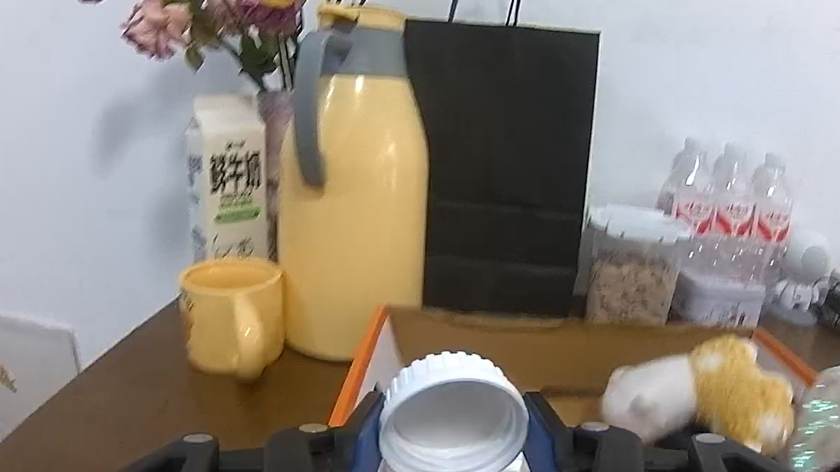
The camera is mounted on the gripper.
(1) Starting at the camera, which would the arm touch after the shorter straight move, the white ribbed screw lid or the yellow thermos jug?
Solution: the white ribbed screw lid
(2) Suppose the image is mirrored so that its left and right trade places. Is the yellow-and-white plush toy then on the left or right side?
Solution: left
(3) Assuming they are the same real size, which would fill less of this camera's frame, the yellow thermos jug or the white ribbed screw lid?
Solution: the yellow thermos jug
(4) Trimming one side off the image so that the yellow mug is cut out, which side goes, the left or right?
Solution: left
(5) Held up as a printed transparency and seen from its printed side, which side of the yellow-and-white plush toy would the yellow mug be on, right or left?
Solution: left
